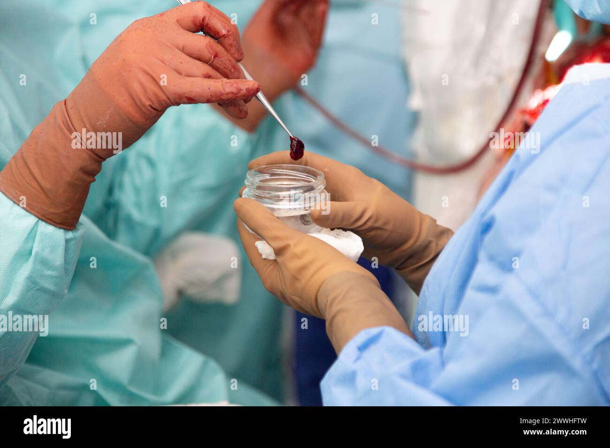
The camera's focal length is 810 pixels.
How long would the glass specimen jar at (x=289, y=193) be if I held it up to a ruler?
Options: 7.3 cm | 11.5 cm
7.3 cm
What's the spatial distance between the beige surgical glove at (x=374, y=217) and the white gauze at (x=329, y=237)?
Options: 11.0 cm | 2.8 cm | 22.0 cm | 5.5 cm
5.5 cm
